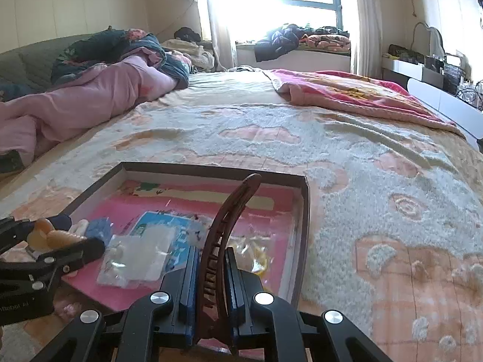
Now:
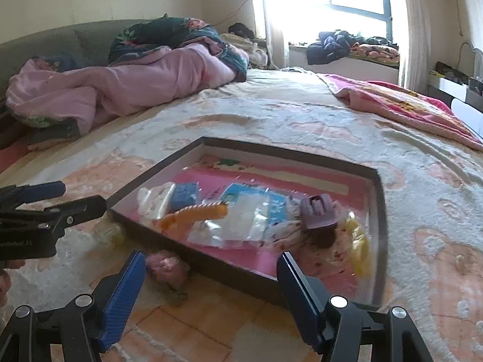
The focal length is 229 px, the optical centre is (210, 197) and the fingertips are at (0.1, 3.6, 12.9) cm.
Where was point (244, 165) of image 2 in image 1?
[162, 188]
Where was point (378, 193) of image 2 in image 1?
[305, 204]
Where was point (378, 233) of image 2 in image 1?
[299, 253]
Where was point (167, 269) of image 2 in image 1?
[70, 315]
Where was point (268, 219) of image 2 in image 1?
[170, 253]
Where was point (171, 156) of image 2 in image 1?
[92, 186]
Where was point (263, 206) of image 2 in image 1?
[165, 240]
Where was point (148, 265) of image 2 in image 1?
[56, 311]
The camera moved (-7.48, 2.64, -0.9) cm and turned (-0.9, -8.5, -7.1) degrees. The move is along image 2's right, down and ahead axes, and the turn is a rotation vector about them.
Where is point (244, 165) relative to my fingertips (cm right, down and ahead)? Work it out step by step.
Match in image 1: (162, 188)
Lens distortion: small
Corrected for the turn = (162, 188) rotated by (0.9, 8.5, 7.1) degrees = (198, 181)
Parallax in x = 198 - 244 = -46 px
Pixels from centre = 198 - 210 = -12 px
Depth = (focal length * move right - pixels from centre * move ahead) / parallax = (229 * (-7.48) - (-12) * (-0.9)) / (-46) = (-1712.92 - 10.8) / (-46) = -1723.72 / (-46) = 37.5 cm
Right of the camera: about 5.6 cm
Down from the camera: about -5.4 cm
From the fingertips = (right, down, depth) - fingertips = (5.6, -5.4, 37.5) - (0.1, 3.6, 12.9) = (5.5, -9.0, 24.6) cm
Between the fingers? no
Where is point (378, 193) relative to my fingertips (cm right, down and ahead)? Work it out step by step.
Match in image 1: (305, 204)
Lens distortion: too large to triangulate
Estimated depth: about 23.4 cm
Right of the camera: about 21.5 cm
Down from the camera: about -0.5 cm
From the fingertips = (right, down, depth) - fingertips = (21.5, -0.5, 23.4) - (0.1, 3.6, 12.9) = (21.4, -4.1, 10.5) cm
Between the fingers? no
